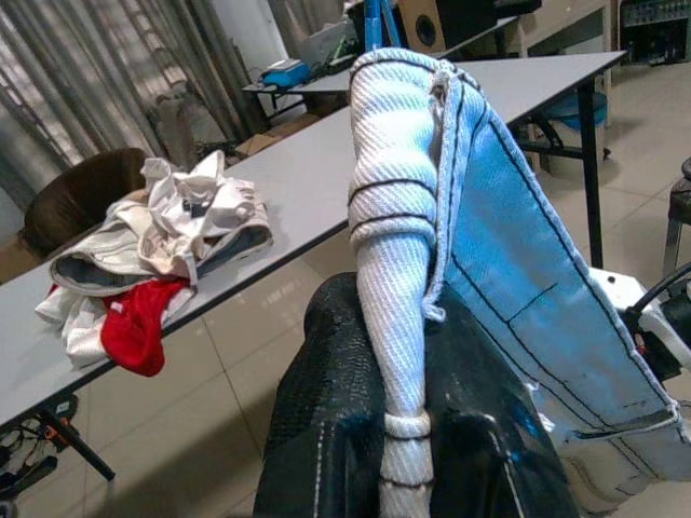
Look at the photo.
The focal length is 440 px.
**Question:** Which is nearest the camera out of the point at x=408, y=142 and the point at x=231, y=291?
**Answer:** The point at x=408, y=142

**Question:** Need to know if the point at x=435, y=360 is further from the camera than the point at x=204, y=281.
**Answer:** Nope

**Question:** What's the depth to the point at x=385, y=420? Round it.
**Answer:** About 6 cm

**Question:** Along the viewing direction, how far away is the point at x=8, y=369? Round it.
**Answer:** About 73 cm

